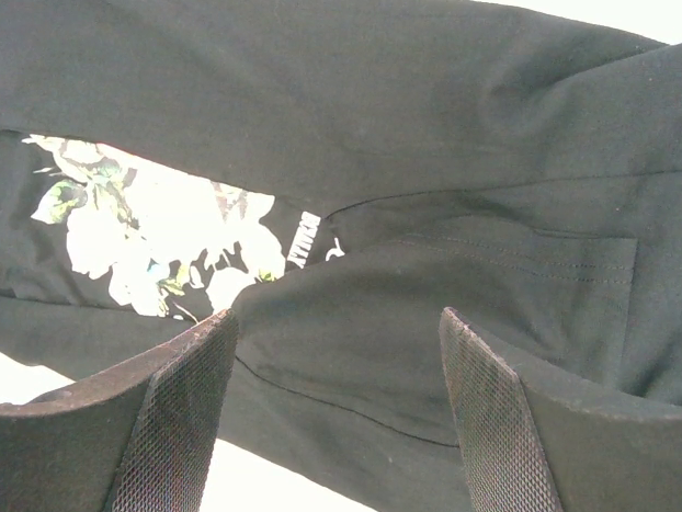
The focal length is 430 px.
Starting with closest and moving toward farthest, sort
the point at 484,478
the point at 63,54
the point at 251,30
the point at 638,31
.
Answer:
the point at 484,478, the point at 638,31, the point at 251,30, the point at 63,54

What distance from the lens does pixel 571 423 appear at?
63mm

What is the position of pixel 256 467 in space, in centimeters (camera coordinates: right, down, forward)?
(-6.0, 14.9, 29.9)

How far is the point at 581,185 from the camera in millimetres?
215

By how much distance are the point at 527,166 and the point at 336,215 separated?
107mm

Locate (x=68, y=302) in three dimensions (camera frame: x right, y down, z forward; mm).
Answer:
(-208, 35, 326)

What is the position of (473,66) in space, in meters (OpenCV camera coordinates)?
(0.068, -0.098, 0.222)

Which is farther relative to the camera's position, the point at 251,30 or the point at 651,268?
the point at 251,30

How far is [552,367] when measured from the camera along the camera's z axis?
9.3 centimetres

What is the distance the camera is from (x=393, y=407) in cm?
26.0

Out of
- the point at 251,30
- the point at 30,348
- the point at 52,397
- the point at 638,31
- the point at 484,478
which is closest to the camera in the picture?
the point at 52,397

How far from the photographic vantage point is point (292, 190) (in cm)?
25.9

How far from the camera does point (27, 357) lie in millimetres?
347

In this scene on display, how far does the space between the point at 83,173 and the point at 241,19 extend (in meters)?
0.157

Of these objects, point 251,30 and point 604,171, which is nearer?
point 604,171

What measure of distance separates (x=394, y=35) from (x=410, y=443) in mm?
235

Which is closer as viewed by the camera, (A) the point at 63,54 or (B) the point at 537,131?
(B) the point at 537,131

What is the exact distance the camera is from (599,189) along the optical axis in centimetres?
21.3

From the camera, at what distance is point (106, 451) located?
67mm

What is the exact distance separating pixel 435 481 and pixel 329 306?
4.96 inches

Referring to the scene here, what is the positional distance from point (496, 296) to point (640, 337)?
0.071m

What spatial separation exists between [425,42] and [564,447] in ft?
0.708

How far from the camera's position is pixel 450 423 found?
0.823 ft
